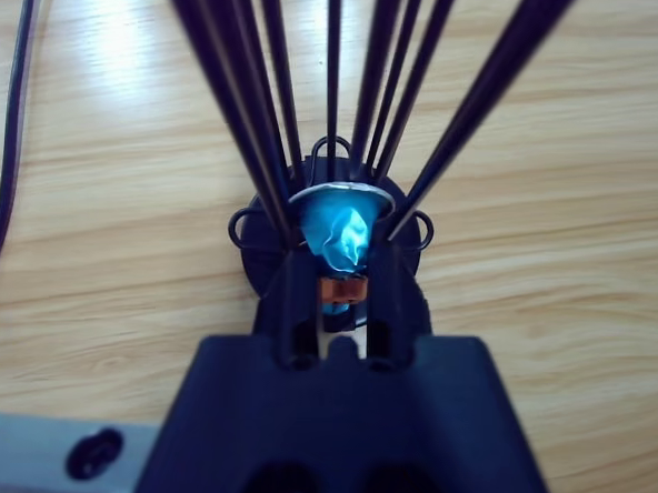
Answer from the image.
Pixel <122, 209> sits 0.214 metres from the camera.
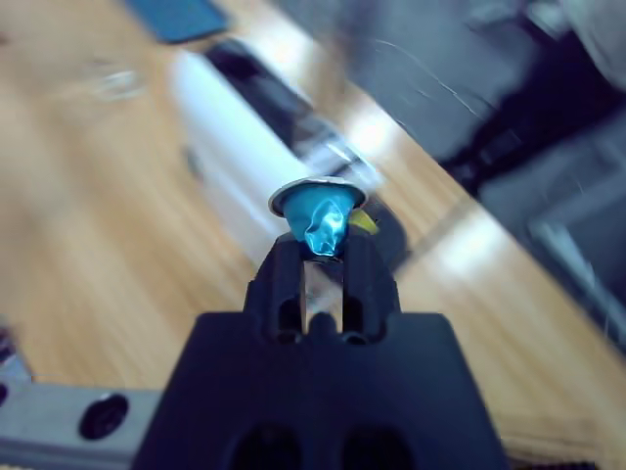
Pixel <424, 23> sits 2.268 metres from the camera.
